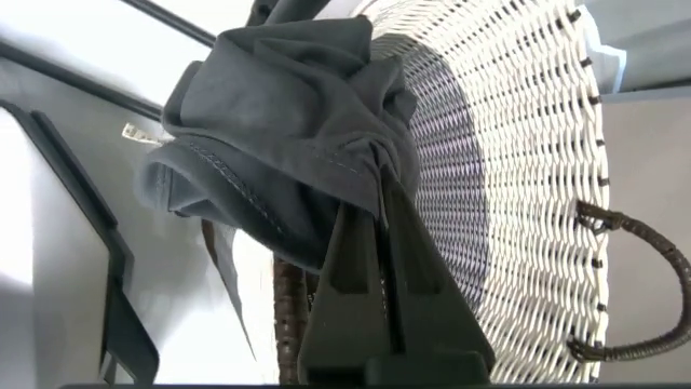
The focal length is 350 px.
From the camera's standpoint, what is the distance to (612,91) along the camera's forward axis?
104.2cm

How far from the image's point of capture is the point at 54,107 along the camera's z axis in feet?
1.599

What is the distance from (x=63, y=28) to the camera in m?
0.484

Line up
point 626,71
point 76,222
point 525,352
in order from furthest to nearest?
point 626,71, point 525,352, point 76,222

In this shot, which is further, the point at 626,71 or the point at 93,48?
the point at 626,71

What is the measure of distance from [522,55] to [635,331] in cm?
76.5

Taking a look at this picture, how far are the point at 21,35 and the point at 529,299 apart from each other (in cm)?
72.3

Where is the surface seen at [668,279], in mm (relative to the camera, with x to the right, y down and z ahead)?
(688, 183, 724)

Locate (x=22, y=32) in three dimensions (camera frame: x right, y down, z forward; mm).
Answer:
(-430, -214, 466)

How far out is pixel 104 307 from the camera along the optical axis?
32.5 cm

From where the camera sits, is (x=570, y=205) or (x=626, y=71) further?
(x=626, y=71)

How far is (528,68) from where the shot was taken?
0.333 meters

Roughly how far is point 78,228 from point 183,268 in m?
0.288

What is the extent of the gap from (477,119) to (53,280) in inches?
17.78

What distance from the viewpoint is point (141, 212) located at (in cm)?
54.8

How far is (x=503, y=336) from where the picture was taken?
39.3 centimetres

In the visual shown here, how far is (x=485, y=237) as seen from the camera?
43.7cm

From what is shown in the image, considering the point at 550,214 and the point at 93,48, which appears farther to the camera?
the point at 93,48

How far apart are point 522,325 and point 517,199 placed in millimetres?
139

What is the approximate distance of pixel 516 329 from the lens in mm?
384

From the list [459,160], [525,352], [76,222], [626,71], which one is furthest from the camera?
[626,71]

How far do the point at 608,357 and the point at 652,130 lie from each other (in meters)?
0.787

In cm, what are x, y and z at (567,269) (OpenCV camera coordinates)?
(22.0, 7.5, 33.7)
